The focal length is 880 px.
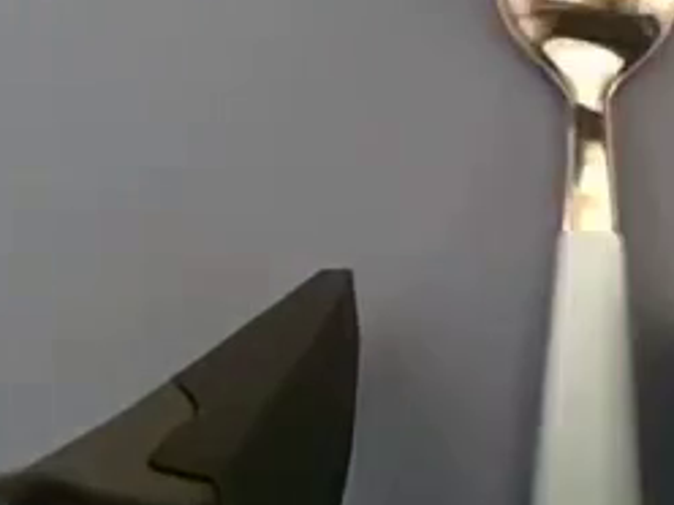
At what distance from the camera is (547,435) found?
109mm

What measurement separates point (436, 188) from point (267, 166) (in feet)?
0.08

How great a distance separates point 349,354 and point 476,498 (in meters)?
0.03

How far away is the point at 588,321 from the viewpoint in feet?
0.37

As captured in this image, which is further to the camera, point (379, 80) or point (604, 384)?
point (379, 80)

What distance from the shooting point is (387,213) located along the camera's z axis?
12.8cm

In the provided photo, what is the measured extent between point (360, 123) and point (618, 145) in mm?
39

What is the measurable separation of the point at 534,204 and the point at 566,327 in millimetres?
21

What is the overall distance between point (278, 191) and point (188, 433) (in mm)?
64

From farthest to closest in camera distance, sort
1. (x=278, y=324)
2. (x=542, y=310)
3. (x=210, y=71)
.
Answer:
(x=210, y=71), (x=542, y=310), (x=278, y=324)

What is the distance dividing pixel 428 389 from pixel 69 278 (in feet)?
0.17

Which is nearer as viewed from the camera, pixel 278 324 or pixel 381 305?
pixel 278 324

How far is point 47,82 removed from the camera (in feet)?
0.47

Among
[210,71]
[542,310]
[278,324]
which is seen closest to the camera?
[278,324]

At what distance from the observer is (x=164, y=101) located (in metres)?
0.14

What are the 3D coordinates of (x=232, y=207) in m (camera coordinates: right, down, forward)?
(-0.015, -0.007, 0.132)

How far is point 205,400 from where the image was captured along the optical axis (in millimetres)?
77

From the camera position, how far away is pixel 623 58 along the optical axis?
12.4 cm

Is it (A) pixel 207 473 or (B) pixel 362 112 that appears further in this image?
(B) pixel 362 112

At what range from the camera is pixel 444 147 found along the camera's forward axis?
0.13 m

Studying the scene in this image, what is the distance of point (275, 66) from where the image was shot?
140mm

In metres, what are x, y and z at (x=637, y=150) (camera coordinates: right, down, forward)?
(0.044, -0.015, 0.126)

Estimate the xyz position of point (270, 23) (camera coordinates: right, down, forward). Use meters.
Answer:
(-0.011, -0.037, 0.143)
